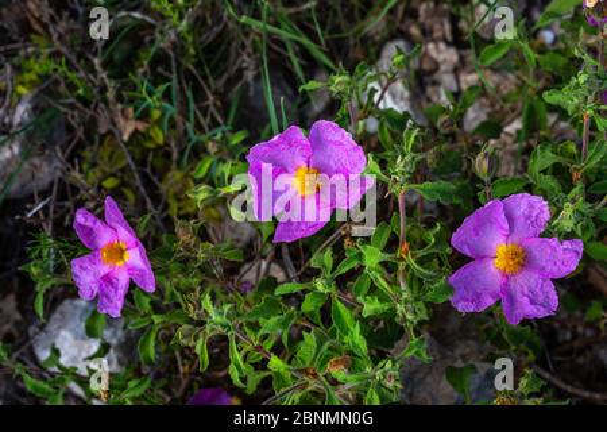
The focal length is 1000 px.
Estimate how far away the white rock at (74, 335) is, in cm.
44.8
